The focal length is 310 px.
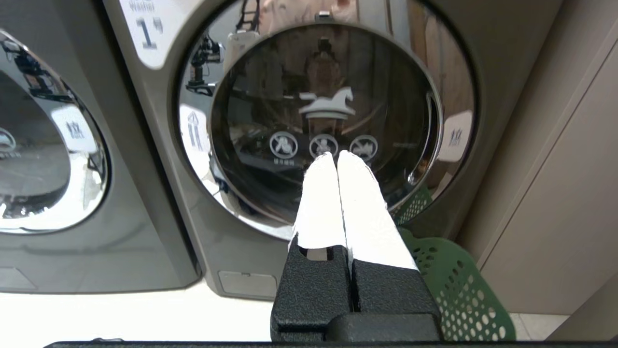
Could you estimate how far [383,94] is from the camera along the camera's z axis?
52.6 cm

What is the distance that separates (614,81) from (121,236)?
1038 mm

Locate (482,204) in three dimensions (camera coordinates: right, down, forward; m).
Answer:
(0.405, 0.071, 0.716)

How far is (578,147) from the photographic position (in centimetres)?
55.2

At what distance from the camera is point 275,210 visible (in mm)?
676

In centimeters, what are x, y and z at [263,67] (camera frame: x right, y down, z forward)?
(-6.9, -16.8, 49.9)

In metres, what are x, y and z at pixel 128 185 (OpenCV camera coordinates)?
(-0.394, 0.026, 0.694)

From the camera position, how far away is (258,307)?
3.018ft

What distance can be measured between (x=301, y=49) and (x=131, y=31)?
257 millimetres

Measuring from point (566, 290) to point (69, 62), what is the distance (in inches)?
48.74

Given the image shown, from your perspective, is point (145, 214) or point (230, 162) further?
point (145, 214)

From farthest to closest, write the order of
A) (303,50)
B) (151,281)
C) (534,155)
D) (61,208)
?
(151,281)
(61,208)
(534,155)
(303,50)

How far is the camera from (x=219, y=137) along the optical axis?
0.58 metres

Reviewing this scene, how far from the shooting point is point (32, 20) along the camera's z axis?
482 mm

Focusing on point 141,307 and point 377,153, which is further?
point 141,307

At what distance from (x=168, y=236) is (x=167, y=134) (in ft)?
1.13

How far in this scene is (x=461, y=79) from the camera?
1.639ft

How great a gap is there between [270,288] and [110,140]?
546 millimetres

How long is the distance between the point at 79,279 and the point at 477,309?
1.04 m

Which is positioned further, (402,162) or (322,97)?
(402,162)

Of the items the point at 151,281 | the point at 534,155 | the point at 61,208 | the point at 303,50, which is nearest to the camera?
the point at 303,50

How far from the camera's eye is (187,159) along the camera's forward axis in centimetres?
61.5

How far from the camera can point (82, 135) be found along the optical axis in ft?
1.99
